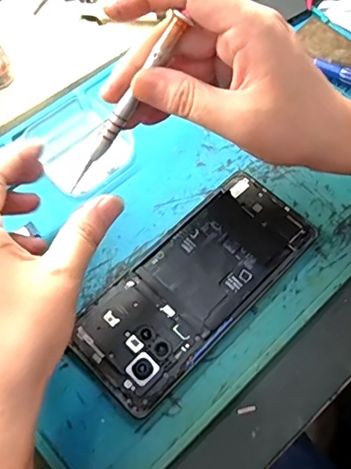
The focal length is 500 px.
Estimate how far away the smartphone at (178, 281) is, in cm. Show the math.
Edges: (275, 195), (98, 380)
Actual size across the line of sight ≈ 16.2 cm
Size in the image = sqrt((275 - 98)^2 + (380 - 195)^2) = 256 px
Distance from the camera = focal length * actual size / size in the image = 500 * 16.2 / 256 = 31.6 cm
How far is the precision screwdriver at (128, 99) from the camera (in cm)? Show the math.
Edges: (187, 17), (69, 191)
Actual size across the line of sight ≈ 11.4 cm
Size in the image = sqrt((187 - 69)^2 + (191 - 17)^2) = 210 px
Distance from the camera = focal length * actual size / size in the image = 500 * 11.4 / 210 = 27.1 cm
